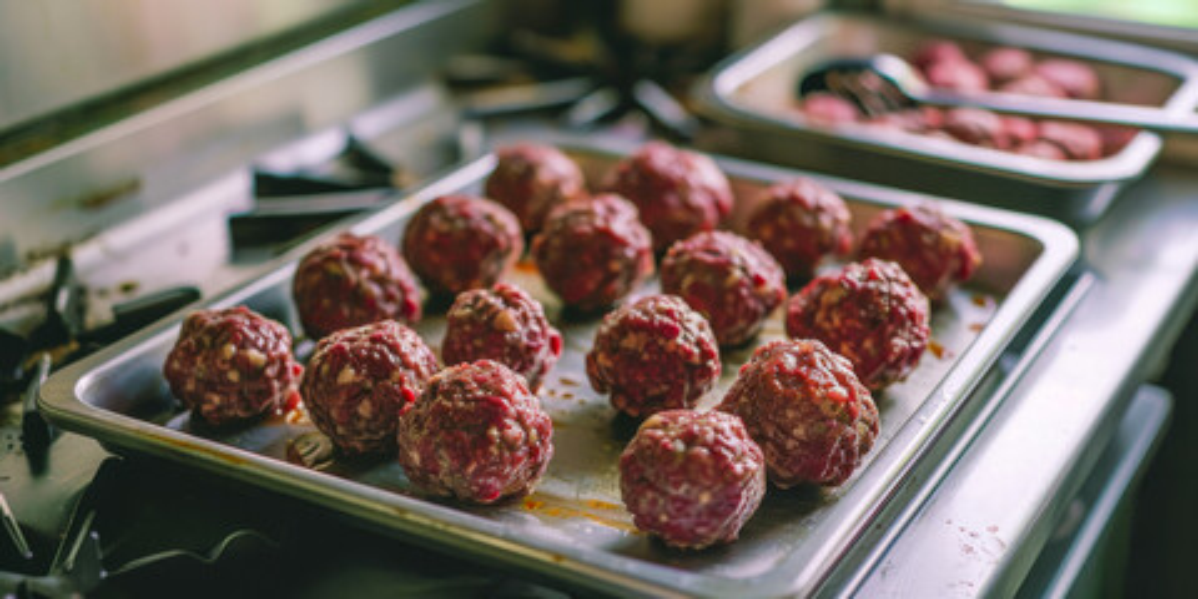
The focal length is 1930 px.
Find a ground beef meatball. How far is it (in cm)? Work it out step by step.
Position in the image: (804, 413)
Edge pixels: (754, 353), (852, 472)
Size in the image = √((852 - 754)² + (472 - 353)²) = 154 px
Actual size ≈ 4.5 cm
Depth = focal length · actual size / size in the image = 1930 · 4.5 / 154 = 56.4 cm
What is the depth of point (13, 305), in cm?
67.1
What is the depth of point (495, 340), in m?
0.605
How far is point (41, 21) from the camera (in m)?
0.699
